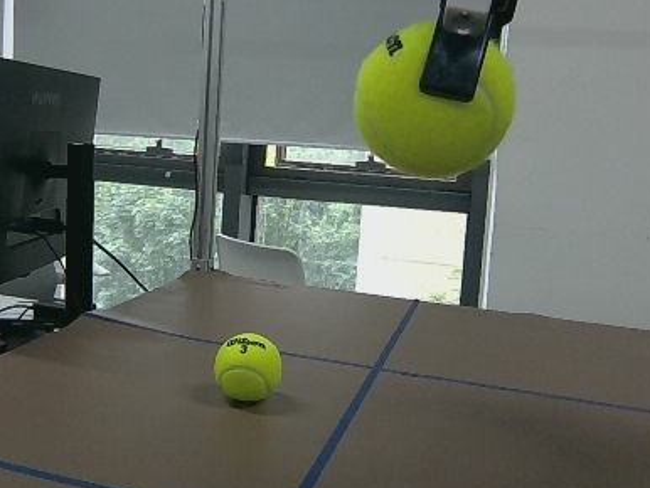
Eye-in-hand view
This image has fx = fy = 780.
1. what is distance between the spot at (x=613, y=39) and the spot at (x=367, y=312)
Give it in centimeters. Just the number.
150
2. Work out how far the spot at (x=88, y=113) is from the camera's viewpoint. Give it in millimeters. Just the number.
1305
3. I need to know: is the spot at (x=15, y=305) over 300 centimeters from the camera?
no
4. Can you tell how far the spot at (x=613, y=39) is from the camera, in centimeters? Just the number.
230
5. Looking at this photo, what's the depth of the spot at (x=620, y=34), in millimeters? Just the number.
2292
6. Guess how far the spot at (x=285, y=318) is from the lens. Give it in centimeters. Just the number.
114
